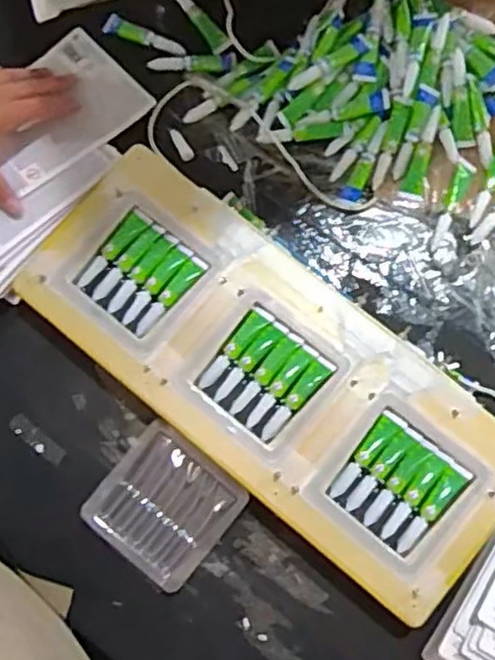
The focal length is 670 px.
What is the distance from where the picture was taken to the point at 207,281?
56.0 centimetres

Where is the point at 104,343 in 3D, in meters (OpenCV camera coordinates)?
(-0.118, 0.011, 0.557)

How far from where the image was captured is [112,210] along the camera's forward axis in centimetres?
57.9

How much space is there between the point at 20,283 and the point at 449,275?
0.369m

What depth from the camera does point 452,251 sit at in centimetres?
59.5

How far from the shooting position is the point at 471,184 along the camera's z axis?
1.956 ft

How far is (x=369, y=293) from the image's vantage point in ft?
1.937

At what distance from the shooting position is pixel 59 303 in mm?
565

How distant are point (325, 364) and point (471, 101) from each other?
26.7cm

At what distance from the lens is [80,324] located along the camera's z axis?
1.845ft

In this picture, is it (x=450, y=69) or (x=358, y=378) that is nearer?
(x=358, y=378)

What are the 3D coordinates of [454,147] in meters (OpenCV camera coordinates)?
(0.180, -0.159, 0.599)

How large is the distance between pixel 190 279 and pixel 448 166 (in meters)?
0.248

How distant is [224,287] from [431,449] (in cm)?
21.1

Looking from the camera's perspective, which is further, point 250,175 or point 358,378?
point 250,175

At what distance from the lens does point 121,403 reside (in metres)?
0.578

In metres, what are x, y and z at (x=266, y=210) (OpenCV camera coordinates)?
(0.017, -0.108, 0.615)

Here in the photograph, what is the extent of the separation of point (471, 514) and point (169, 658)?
0.870 ft

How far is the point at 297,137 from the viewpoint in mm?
619

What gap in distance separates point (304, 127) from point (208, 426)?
0.284m

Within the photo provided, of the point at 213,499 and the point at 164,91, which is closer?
the point at 213,499
